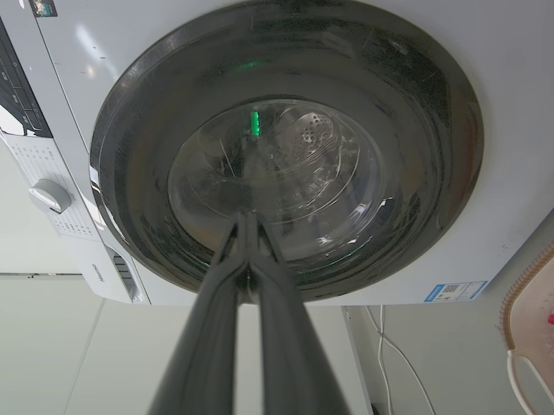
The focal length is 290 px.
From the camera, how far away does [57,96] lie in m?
0.295

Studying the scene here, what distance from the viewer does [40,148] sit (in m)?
0.338

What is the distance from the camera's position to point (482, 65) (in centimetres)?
32.2

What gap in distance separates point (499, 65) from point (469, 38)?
55 mm

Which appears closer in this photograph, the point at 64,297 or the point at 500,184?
the point at 500,184

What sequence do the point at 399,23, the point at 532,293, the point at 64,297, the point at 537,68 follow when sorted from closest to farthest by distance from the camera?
the point at 399,23, the point at 537,68, the point at 532,293, the point at 64,297

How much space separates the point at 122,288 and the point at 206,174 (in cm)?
31.8

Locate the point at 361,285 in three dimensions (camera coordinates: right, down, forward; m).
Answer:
(0.147, 0.136, 0.524)

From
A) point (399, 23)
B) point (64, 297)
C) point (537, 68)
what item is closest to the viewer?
point (399, 23)

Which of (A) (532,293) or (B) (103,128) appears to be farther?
(A) (532,293)

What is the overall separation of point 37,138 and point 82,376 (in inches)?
41.62

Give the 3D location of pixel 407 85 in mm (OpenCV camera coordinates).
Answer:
(125, -119, 289)

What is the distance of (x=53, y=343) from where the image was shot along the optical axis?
1035 millimetres

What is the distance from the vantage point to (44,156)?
0.346 m

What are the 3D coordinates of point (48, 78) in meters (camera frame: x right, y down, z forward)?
(-0.251, -0.143, 0.282)

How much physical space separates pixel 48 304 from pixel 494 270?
155.1cm

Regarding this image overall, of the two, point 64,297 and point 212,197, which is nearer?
point 212,197

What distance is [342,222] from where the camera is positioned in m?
0.489

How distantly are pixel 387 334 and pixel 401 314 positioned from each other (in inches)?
6.55

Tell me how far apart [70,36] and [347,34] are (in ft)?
0.874

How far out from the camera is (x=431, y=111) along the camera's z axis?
1.021 feet

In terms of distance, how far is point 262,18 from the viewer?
9.15 inches

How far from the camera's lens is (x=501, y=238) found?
536 mm
